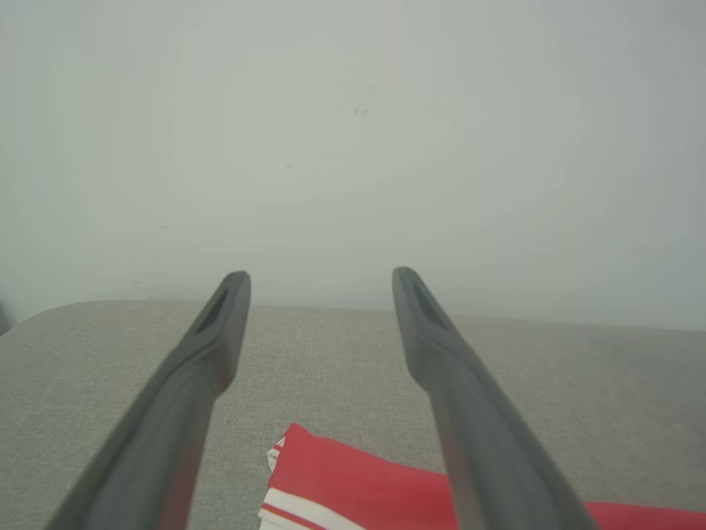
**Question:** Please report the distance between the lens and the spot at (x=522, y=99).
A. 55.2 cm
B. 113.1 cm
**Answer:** A. 55.2 cm

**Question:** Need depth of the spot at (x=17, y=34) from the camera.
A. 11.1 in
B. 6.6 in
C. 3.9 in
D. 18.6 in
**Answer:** D. 18.6 in

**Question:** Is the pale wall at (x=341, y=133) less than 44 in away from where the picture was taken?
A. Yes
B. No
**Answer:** A. Yes

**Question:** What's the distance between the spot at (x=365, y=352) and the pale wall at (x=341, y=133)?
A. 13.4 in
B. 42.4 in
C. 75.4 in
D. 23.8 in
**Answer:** A. 13.4 in

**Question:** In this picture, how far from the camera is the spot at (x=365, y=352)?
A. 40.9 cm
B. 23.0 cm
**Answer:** A. 40.9 cm

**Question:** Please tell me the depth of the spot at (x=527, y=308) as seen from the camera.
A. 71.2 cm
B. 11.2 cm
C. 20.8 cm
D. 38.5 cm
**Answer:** A. 71.2 cm

